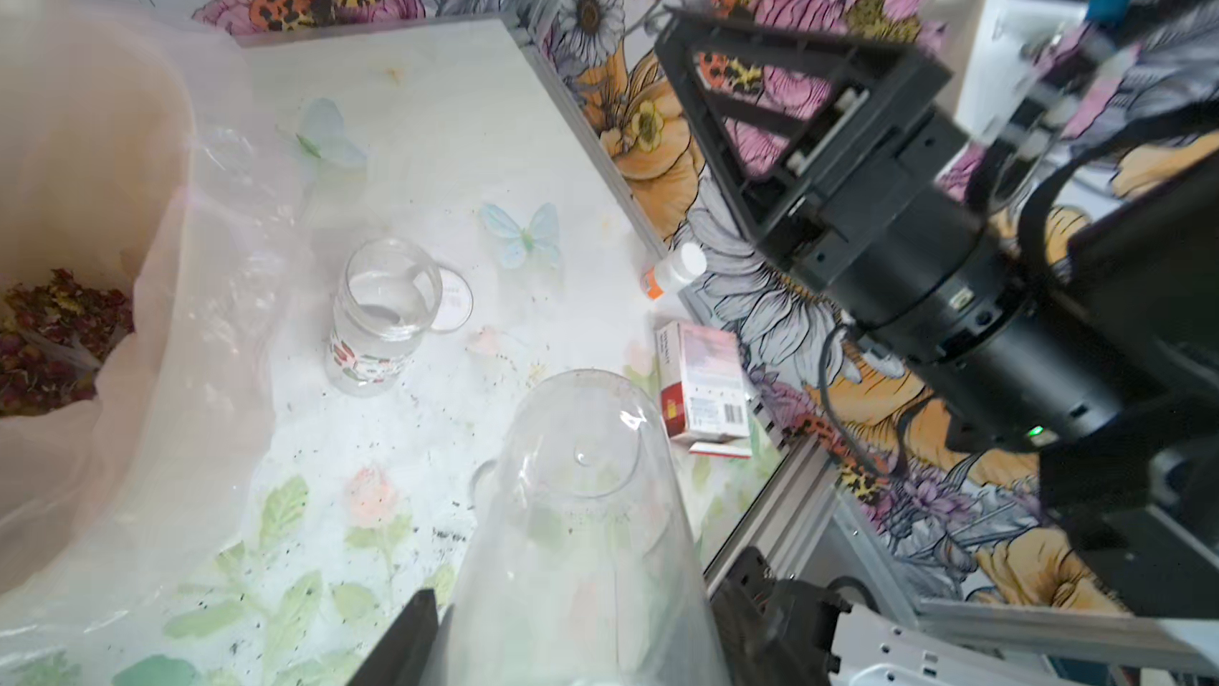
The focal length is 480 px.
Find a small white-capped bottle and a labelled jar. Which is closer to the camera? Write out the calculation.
Small white-capped bottle: at (674, 272), depth ≈ 60.2 cm
Labelled jar: at (375, 324), depth ≈ 31.4 cm
Depths: 31.4 < 60.2
Closer: labelled jar
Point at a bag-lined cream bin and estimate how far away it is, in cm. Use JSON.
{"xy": [41, 226], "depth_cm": 26.3}
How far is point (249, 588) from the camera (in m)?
0.355
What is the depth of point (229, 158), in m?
0.188
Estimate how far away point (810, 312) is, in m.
0.659
